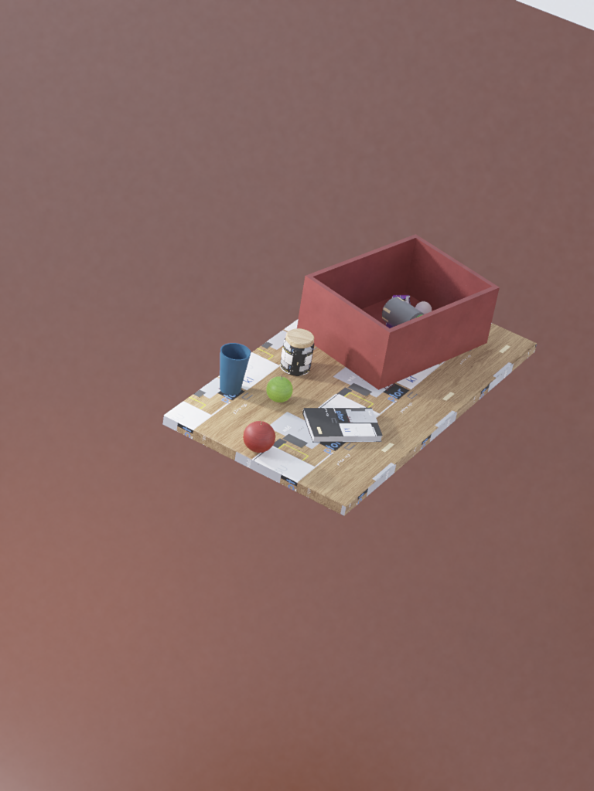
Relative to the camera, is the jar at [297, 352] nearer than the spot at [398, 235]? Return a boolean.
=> True
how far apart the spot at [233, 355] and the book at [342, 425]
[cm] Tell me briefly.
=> I'd say 32 cm.
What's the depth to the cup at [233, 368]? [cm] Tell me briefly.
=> It's about 531 cm away.
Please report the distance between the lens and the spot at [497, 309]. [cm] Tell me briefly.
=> The depth is 754 cm.
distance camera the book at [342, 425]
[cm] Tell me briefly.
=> Roughly 529 cm.
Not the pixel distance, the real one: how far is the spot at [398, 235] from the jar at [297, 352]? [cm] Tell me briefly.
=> Close to 251 cm.
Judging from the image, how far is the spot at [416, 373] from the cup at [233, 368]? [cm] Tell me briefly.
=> About 51 cm, straight-line.
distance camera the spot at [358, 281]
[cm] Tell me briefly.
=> 569 cm or so.
